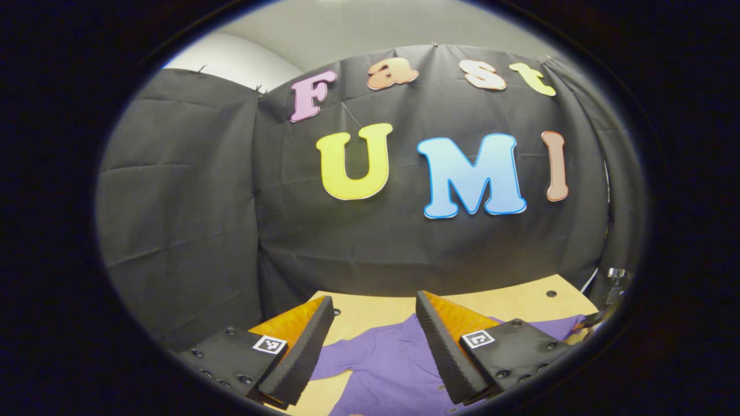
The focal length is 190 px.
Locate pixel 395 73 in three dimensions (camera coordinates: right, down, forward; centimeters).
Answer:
(12.5, -77.5, 65.4)

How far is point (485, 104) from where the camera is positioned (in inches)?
21.01

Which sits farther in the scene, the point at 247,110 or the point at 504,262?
the point at 247,110

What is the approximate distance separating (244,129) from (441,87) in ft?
3.974

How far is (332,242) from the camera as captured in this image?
0.799 m

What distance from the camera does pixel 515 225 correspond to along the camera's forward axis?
22.00 inches

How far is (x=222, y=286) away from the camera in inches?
26.41

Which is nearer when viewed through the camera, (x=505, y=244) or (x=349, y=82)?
(x=505, y=244)

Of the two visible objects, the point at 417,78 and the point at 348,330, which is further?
the point at 417,78

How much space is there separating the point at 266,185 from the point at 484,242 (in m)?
1.150

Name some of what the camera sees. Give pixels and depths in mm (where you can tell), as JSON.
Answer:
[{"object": "light wooden table", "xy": [370, 312], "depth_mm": 624}, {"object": "purple shirt", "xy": [388, 364]}]

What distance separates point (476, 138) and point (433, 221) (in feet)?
1.338

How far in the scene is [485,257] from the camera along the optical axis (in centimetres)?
60.8

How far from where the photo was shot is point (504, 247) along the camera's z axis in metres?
0.582

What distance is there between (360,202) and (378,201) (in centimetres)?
7.7

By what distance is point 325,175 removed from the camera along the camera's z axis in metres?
0.819

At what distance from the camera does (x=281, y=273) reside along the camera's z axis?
36.96 inches

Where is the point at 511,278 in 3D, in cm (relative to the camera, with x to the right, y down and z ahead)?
(62.1, 33.2, 58.4)
